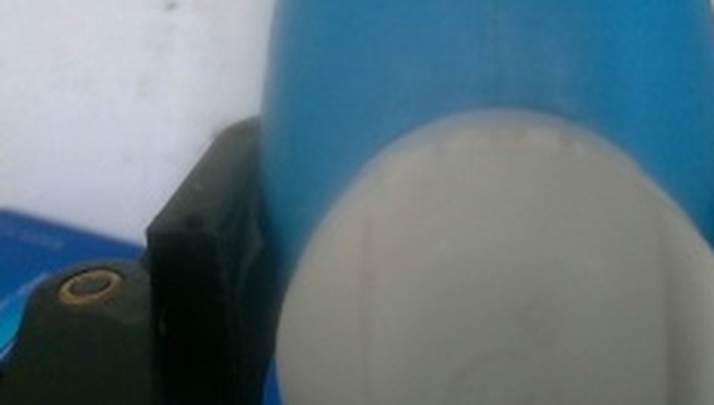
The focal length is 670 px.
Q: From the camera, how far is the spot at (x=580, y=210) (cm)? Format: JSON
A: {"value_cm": 6.1}
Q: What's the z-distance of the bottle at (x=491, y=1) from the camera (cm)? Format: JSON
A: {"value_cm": 7.2}
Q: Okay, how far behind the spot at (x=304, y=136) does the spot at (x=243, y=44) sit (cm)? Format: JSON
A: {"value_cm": 28.5}
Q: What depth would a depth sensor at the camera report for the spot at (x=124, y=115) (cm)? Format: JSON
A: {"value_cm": 39.4}
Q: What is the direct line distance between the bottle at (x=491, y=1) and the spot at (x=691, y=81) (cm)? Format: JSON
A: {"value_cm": 2.7}
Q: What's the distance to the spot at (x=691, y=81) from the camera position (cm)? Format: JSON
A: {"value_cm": 7.7}
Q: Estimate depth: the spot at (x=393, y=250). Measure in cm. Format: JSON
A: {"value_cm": 6.1}
